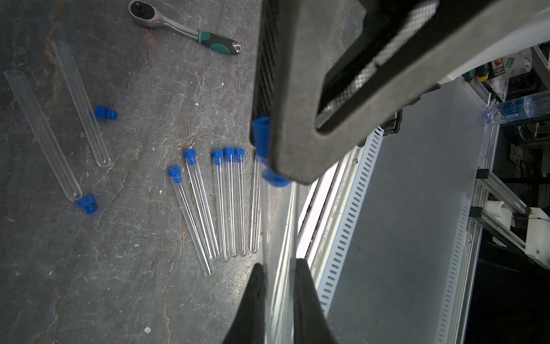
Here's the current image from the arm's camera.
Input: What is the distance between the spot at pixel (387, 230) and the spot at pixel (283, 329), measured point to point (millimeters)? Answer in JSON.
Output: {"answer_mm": 448}
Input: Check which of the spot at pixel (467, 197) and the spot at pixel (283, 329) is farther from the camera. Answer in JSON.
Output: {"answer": "spot at pixel (467, 197)"}
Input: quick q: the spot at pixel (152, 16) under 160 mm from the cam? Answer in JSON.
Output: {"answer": false}
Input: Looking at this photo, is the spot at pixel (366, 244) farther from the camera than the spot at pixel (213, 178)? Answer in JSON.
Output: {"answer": true}
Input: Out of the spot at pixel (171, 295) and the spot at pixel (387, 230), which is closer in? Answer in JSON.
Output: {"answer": "spot at pixel (171, 295)"}
